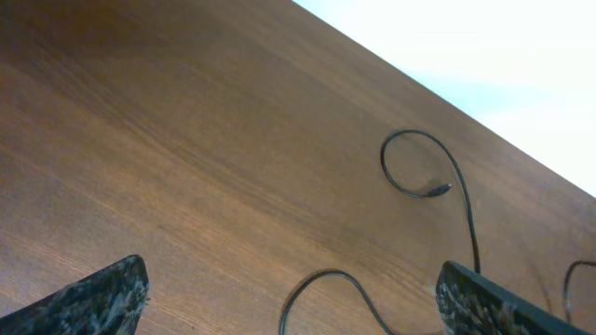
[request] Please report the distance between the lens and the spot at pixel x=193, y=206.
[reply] That's 42.0 centimeters.
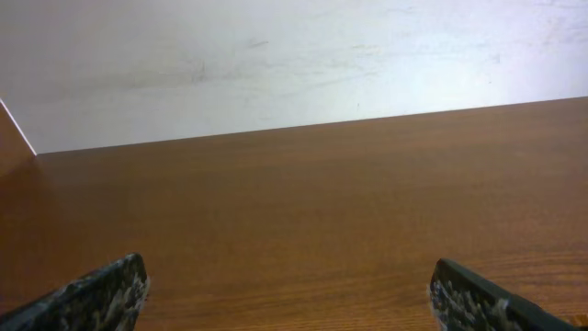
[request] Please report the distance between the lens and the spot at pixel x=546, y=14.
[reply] That's 53.0 centimeters.
